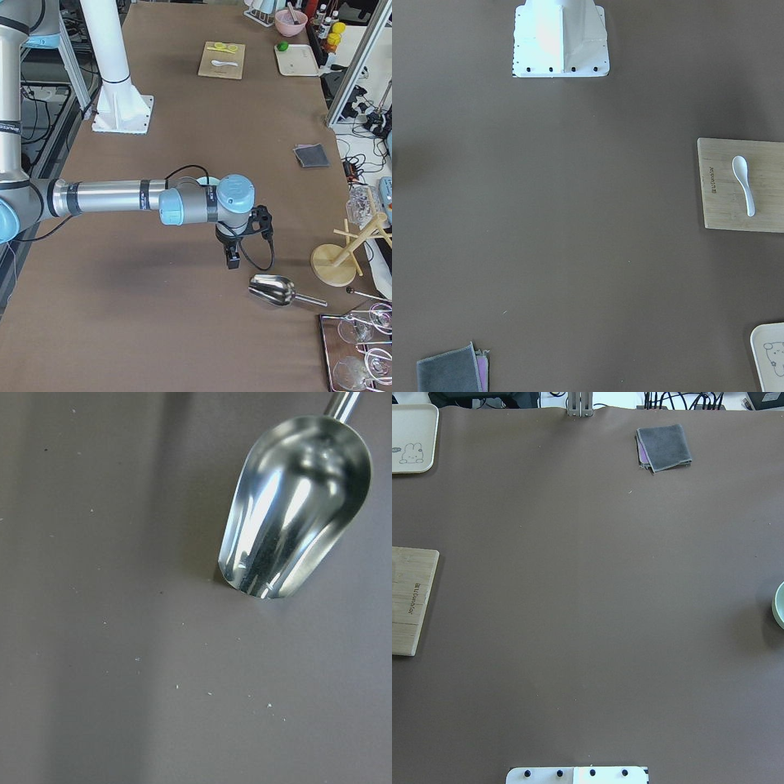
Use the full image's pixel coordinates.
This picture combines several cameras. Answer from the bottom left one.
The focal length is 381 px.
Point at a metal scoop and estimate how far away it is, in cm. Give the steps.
Position in the image: (294, 509)
Endpoints: (242, 471), (357, 513)
Size in pixels = sqrt((357 - 242)^2 + (513 - 471)^2) = 122 px
True size ≈ 9.7 cm
Depth = focal length * true size / size in pixels = 381 * 9.7 / 122 = 30.3 cm
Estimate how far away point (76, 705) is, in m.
0.343
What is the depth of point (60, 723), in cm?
34.3
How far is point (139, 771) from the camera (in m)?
0.338
